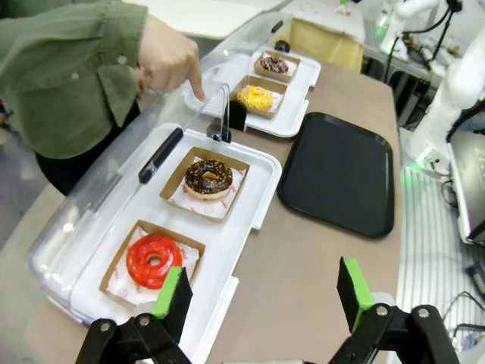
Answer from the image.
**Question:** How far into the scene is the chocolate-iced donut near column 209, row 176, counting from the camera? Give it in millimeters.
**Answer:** 528 mm

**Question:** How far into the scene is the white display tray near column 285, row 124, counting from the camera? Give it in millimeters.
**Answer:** 686 mm

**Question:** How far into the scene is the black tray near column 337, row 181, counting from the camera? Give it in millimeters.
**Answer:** 592 mm

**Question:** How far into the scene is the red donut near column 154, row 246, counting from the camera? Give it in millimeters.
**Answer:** 421 mm

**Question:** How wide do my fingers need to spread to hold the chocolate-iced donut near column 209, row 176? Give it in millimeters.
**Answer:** 90 mm

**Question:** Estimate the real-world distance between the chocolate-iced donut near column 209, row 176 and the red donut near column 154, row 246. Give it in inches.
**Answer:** 7 in

